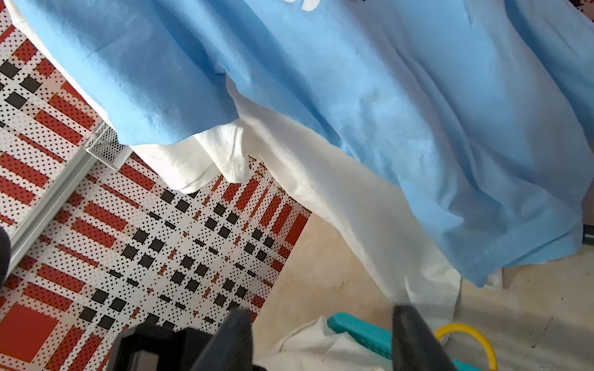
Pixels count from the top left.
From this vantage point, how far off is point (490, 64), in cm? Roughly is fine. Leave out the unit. 31
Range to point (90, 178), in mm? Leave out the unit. 646
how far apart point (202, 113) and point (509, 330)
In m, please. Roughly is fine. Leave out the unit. 0.38
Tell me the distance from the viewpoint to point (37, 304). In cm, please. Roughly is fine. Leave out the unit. 63
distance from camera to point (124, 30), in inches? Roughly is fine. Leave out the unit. 10
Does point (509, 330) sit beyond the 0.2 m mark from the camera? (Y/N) Y.
